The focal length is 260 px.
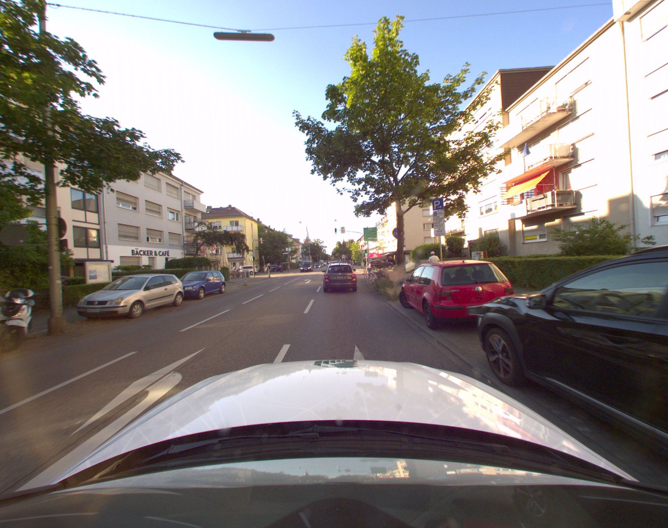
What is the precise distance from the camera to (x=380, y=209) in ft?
38.7

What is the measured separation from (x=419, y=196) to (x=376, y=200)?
1.95 metres

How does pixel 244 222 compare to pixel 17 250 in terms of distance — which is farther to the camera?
pixel 244 222

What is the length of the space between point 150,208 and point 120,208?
4288 millimetres

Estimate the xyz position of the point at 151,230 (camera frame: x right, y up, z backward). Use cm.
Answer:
(-1890, 343, -2694)

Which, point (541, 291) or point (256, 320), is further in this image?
point (256, 320)

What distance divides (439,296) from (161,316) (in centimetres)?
898

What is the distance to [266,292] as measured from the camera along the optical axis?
14688mm

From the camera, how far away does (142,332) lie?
22.1 ft

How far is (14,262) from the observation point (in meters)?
8.51

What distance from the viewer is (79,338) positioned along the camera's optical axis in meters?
6.55

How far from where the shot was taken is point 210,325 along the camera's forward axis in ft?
22.5

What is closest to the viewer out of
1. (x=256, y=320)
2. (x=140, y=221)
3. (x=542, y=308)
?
(x=542, y=308)

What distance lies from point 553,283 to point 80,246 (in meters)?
26.7

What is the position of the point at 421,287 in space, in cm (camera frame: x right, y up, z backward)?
(204, -55, -619)

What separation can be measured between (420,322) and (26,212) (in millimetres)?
14724

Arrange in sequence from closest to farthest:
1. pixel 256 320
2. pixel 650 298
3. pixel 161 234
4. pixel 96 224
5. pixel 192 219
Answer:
pixel 650 298 → pixel 256 320 → pixel 96 224 → pixel 161 234 → pixel 192 219

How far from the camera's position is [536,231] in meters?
18.9

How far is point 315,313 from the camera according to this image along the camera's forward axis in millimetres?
7798

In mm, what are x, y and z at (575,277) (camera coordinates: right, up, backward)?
(2119, -119, -2327)

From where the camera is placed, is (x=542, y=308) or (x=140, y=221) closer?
(x=542, y=308)

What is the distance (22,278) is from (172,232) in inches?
896

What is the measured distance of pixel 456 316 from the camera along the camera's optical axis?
5.11 meters
